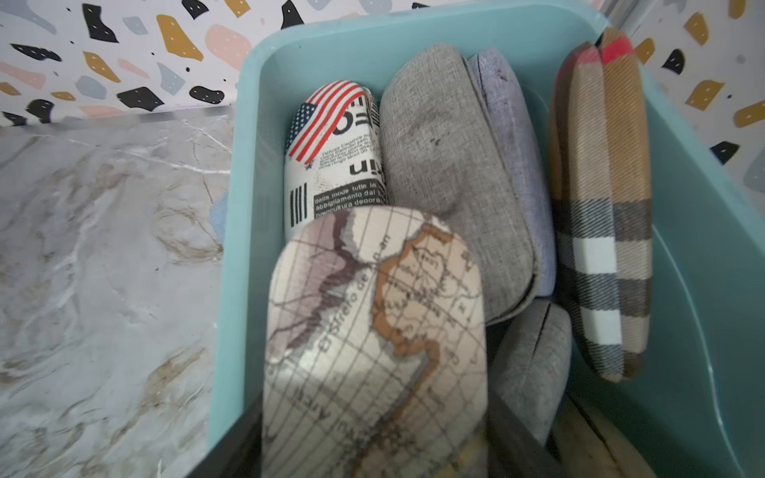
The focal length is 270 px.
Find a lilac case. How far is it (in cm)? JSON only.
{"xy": [513, 144], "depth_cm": 14.9}
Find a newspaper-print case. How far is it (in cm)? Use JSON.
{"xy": [335, 165], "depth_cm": 15.0}
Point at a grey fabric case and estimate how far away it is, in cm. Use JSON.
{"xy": [451, 173], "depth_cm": 12.8}
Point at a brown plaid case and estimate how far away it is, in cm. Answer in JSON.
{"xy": [600, 207], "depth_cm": 11.4}
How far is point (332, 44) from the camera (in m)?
0.178
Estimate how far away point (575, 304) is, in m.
0.127
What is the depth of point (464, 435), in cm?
6.4
